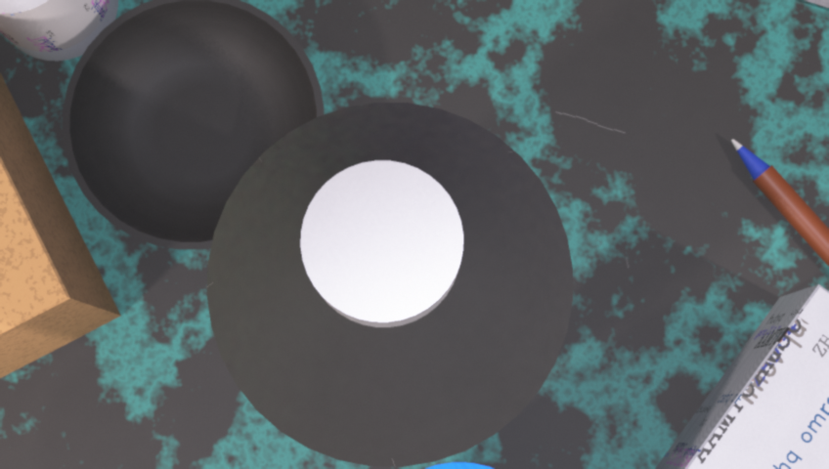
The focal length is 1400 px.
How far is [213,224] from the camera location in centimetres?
56.1

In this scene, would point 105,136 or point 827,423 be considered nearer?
point 827,423

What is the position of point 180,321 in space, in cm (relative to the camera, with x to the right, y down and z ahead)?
(-9.5, 3.5, 56.7)

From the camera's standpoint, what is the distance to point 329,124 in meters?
0.331

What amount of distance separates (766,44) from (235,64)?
0.221 metres

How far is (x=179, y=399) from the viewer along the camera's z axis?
1.846ft

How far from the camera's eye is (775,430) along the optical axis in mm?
505

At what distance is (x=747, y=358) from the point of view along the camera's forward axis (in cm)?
54.0

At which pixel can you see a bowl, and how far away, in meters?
(182, 113), 0.574 meters

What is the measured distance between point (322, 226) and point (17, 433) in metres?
0.345

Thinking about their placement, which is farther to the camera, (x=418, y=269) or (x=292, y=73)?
(x=292, y=73)

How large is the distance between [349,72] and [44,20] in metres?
0.125

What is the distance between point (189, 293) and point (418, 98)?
0.124m

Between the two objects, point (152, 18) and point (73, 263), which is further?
point (152, 18)

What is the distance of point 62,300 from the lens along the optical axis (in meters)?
0.482

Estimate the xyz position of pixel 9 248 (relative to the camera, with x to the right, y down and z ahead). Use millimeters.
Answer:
(-140, 5, 484)

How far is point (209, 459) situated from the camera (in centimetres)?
56.0

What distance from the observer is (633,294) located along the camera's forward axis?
56.8 cm
